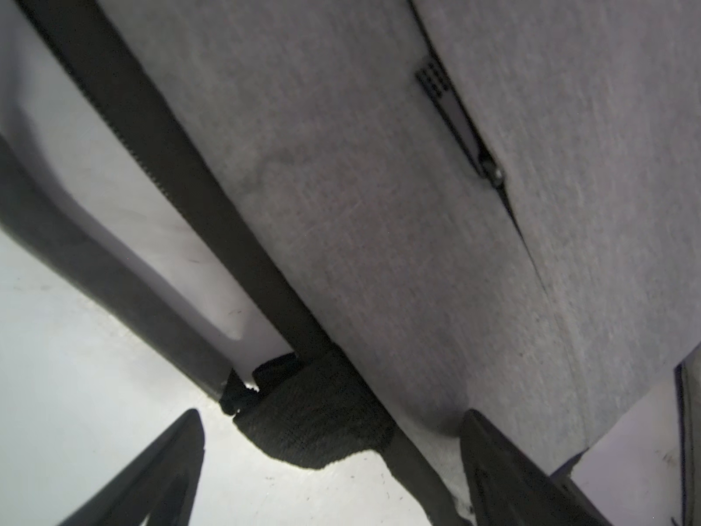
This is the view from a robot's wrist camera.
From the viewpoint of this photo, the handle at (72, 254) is 10.0 centimeters away.
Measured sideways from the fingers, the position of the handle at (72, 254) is 9.1 centimeters left.
